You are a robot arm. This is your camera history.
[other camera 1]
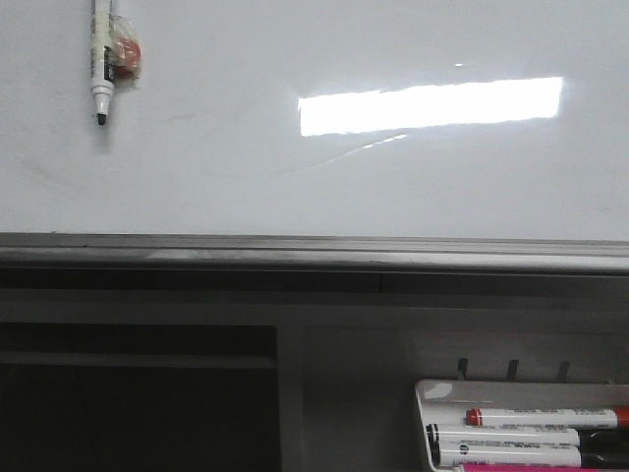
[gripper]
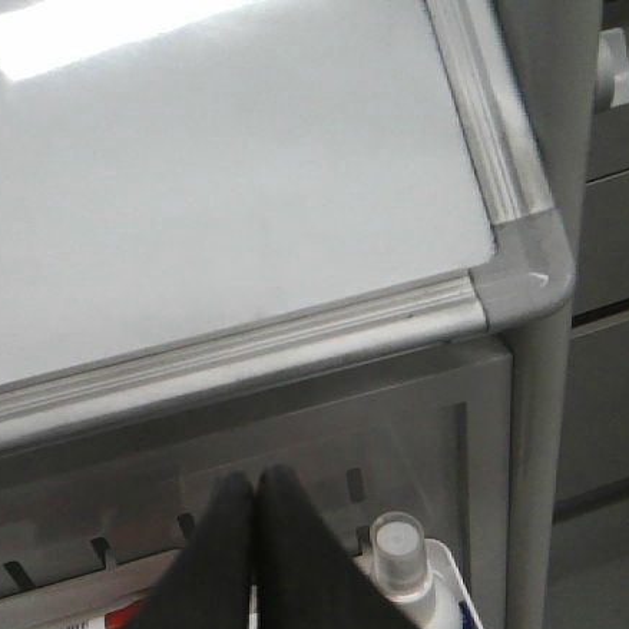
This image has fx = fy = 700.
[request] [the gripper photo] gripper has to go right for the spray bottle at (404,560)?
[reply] Yes
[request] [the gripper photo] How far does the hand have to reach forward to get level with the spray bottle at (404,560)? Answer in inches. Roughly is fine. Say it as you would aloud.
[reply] Four inches
